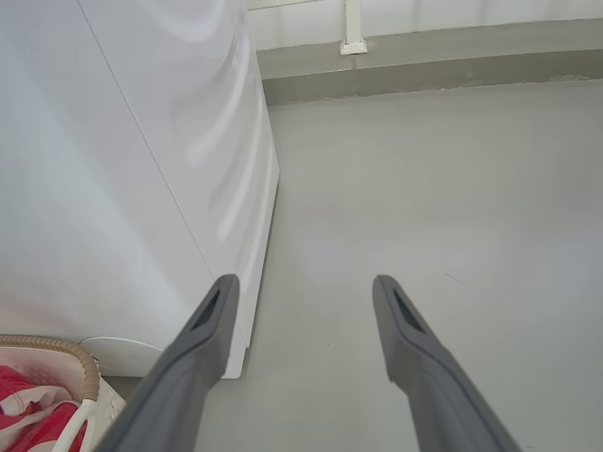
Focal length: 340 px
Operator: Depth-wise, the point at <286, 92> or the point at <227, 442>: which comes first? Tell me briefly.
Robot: The point at <227, 442> is in front.
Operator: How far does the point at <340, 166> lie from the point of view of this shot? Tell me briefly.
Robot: About 0.765 meters from the camera.
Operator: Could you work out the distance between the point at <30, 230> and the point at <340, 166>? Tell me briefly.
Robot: Around 0.617 meters, point to point.
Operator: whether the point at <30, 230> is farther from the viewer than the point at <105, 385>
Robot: No
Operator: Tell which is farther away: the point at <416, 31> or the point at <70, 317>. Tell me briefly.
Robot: The more distant is the point at <416, 31>.
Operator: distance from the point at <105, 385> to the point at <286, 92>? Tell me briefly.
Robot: Approximately 0.882 meters.
